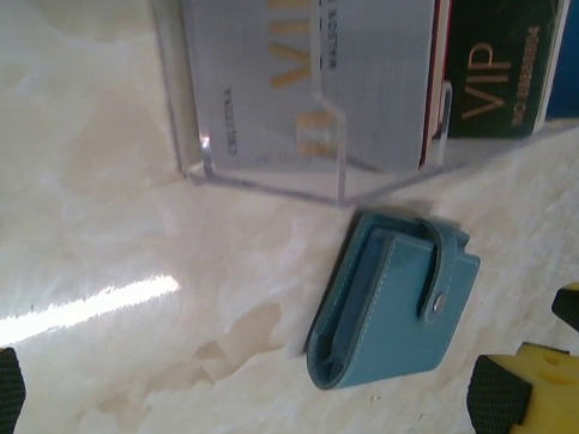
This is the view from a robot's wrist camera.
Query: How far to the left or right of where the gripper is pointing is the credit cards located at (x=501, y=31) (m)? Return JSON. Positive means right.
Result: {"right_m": 0.064}
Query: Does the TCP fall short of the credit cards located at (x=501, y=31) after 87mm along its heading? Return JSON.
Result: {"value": false}
